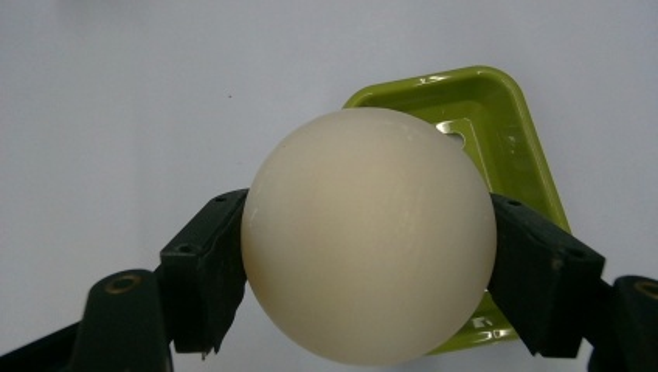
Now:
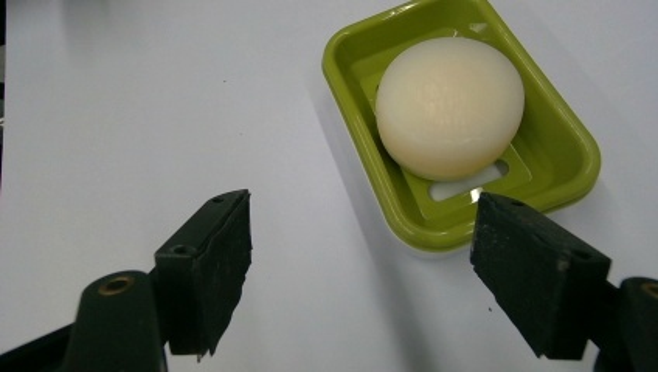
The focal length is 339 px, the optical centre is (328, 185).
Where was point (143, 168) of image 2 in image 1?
[137, 175]
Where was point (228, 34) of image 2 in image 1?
[245, 39]
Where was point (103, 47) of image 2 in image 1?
[104, 19]
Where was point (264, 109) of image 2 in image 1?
[271, 138]
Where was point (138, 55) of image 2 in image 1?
[144, 39]
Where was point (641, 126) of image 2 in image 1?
[628, 241]
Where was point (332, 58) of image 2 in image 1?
hidden
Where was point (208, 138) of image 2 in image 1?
[209, 157]
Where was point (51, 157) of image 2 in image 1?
[39, 140]
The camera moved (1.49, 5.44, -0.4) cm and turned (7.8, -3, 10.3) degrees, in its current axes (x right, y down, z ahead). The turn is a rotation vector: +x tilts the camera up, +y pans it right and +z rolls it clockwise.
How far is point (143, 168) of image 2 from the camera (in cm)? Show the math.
Same point in image 1: (137, 175)
Lens distortion: small
With the camera's turn undone = (137, 175) rotated by (-7.8, 3, -10.3) degrees = (163, 253)
Shift in y = 253 - 168 = 85 px
Pixels from centre = 253 - 185 = 68 px
Depth = (focal length × move down - pixels from centre × move ahead) / shift = (339 × 5.44 - 68 × (-0.4)) / 85 = (1844.16 - (-27.2)) / 85 = 1871.36 / 85 = 22.0 cm
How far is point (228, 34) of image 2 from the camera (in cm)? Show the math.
Same point in image 1: (245, 39)
Lens distortion: small
With the camera's turn undone = (245, 39) rotated by (-7.8, 3, -10.3) degrees = (247, 107)
Shift in y = 107 - 34 = 73 px
Pixels from centre = 107 - 185 = -78 px
Depth = (focal length × move down - pixels from centre × move ahead) / shift = (339 × 5.44 - (-78) × (-0.4)) / 73 = (1844.16 - 31.2) / 73 = 1812.96 / 73 = 24.8 cm
